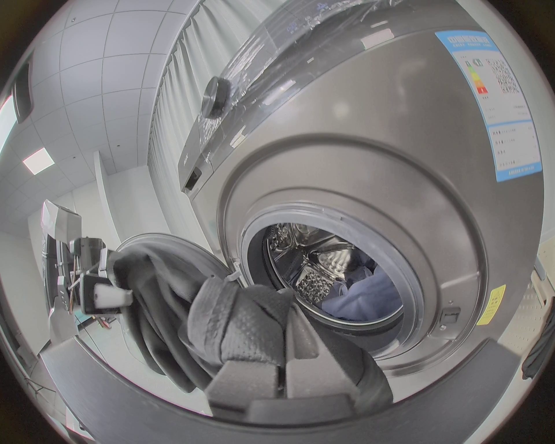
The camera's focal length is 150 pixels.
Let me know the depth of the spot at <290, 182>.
16.3 cm

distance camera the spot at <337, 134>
10.2 cm

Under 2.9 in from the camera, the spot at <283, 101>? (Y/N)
N

